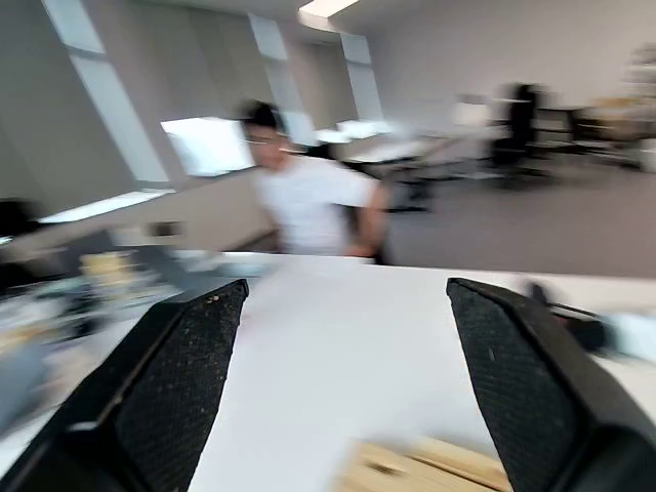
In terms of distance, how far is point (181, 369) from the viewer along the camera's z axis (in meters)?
0.065

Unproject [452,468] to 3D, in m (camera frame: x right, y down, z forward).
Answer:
(0.129, 0.233, 0.358)

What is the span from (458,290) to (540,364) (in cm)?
3.7

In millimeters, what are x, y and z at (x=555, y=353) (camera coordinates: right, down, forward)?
(40, 16, 58)

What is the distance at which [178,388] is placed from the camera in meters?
0.064

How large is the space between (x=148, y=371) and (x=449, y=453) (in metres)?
0.416

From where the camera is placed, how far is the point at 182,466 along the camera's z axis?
64mm

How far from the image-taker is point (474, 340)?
0.084m

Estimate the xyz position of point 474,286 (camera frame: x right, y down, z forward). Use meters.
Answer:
(0.037, 0.006, 0.086)

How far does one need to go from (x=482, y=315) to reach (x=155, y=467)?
0.251ft

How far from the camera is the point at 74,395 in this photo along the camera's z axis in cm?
5.0

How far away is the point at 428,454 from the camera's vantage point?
1.244ft

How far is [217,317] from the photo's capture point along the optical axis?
0.269 ft

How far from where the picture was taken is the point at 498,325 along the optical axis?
0.071 m

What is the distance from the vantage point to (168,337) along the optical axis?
0.062m

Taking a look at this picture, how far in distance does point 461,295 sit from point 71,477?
91mm
